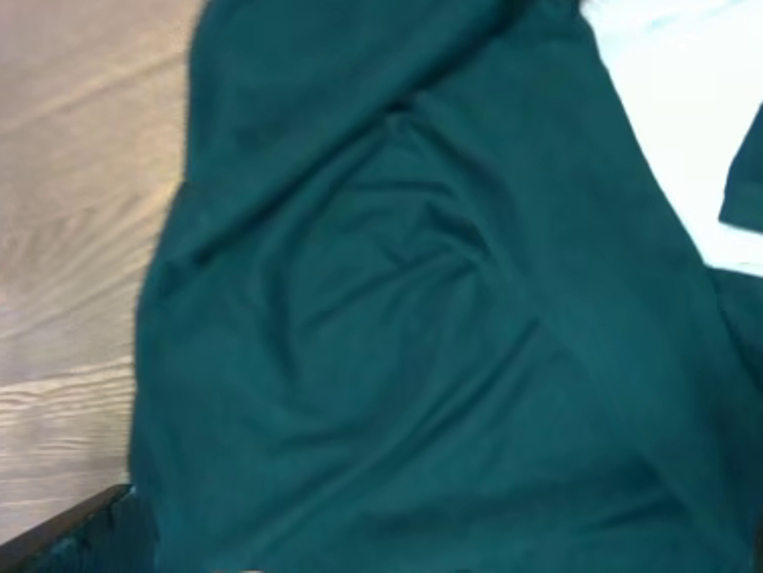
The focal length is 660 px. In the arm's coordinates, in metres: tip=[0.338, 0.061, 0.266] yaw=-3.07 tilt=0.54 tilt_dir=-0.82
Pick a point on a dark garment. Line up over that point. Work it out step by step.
Dark garment: at (473, 400)
Spot straight below the gripper: (638, 342)
Error right in the image: about -0.095 m
Error up in the image: about -0.038 m
Image right, in the arm's axes = (cos(yaw), sin(yaw)) = (cos(-3.07), sin(-3.07)) = (-0.997, -0.072)
Image up, in the arm's axes = (-sin(yaw), cos(yaw)) = (0.072, -0.997)
Move = error right * image right + error up * image up = -0.095 * (-0.997, -0.072) + (-0.038) * (0.072, -0.997) = (0.092, 0.045) m
Target = tip + move = (0.338, 0.061) + (0.092, 0.045) = (0.430, 0.106) m
Distance to move = sqrt(0.092^2 + 0.045^2) = 0.102 m
Lined up before moving (within 0.02 m)? 0.102 >= 0.02, so no
